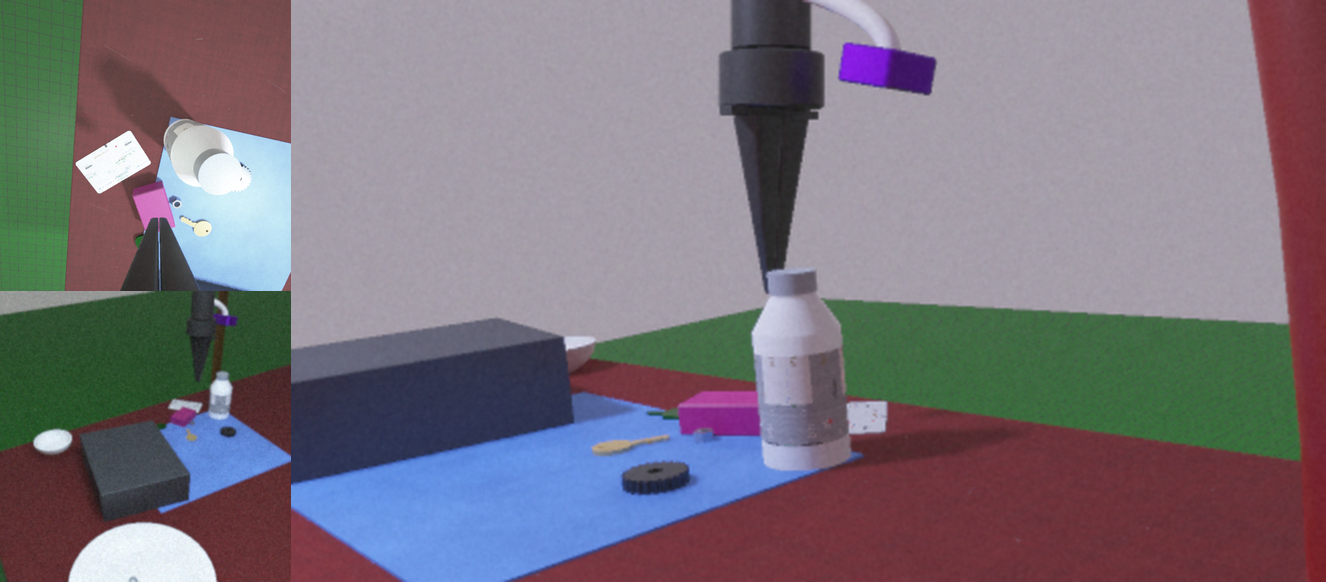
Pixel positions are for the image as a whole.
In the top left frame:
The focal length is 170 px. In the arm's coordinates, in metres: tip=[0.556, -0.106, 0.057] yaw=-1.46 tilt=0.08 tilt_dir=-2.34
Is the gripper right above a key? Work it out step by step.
Key: pixel (198, 226)
Going straight down, the gripper lands at: (154, 172)
Gap right in the picture ≈ 0.067 m
Gap up in the picture ≈ -0.086 m
Picture right, in the arm's axes = (cos(yaw), sin(yaw)) = (cos(-1.46), sin(-1.46)) = (0.111, -0.994)
Picture up, in the arm's axes = (-sin(yaw), cos(yaw)) = (0.994, 0.111)
Move = gap right * picture right + gap up * picture up = 0.067 * (0.111, -0.994) + (-0.086) * (0.994, 0.111) = (-0.078, -0.076) m
Target = tip + move = (0.556, -0.106) + (-0.078, -0.076) = (0.478, -0.182) m
Length of the move = sqrt((-0.078)^2 + (-0.076)^2) = 0.109 m
Lined up (within 0.02 m)? 0.109 >= 0.02, so no
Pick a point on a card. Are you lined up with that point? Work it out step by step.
Card: pixel (113, 162)
Going straight down, the gripper lands at: (154, 172)
Gap right in the picture ≈ -0.055 m
Gap up in the picture ≈ 0.017 m
Picture right, in the arm's axes = (cos(yaw), sin(yaw)) = (cos(-1.46), sin(-1.46)) = (0.111, -0.994)
Picture up, in the arm's axes = (-sin(yaw), cos(yaw)) = (0.994, 0.111)
Move = gap right * picture right + gap up * picture up = -0.055 * (0.111, -0.994) + 0.017 * (0.994, 0.111) = (0.011, 0.057) m
Target = tip + move = (0.556, -0.106) + (0.011, 0.057) = (0.567, -0.049) m
Length of the move = sqrt(0.011^2 + 0.057^2) = 0.058 m
Lined up (within 0.02 m)? 0.058 >= 0.02, so no
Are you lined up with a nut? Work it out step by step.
Nut: pixel (178, 204)
Going straight down, the gripper lands at: (154, 172)
Gap right in the picture ≈ 0.035 m
Gap up in the picture ≈ -0.048 m
Picture right, in the arm's axes = (cos(yaw), sin(yaw)) = (cos(-1.46), sin(-1.46)) = (0.111, -0.994)
Picture up, in the arm's axes = (-sin(yaw), cos(yaw)) = (0.994, 0.111)
Move = gap right * picture right + gap up * picture up = 0.035 * (0.111, -0.994) + (-0.048) * (0.994, 0.111) = (-0.044, -0.040) m
Target = tip + move = (0.556, -0.106) + (-0.044, -0.040) = (0.512, -0.146) m
Length of the move = sqrt((-0.044)^2 + (-0.040)^2) = 0.059 m
Lined up (within 0.02 m)? 0.059 >= 0.02, so no
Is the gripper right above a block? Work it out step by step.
Block: pixel (153, 203)
Going straight down, the gripper lands at: (154, 172)
Gap right in the picture ≈ -0.003 m
Gap up in the picture ≈ -0.033 m
Picture right, in the arm's axes = (cos(yaw), sin(yaw)) = (cos(-1.46), sin(-1.46)) = (0.111, -0.994)
Picture up, in the arm's axes = (-sin(yaw), cos(yaw)) = (0.994, 0.111)
Move = gap right * picture right + gap up * picture up = -0.003 * (0.111, -0.994) + (-0.033) * (0.994, 0.111) = (-0.033, -0.001) m
Target = tip + move = (0.556, -0.106) + (-0.033, -0.001) = (0.523, -0.107) m
Length of the move = sqrt((-0.033)^2 + (-0.001)^2) = 0.033 m
Lined up (within 0.02 m)? 0.033 >= 0.02, so no
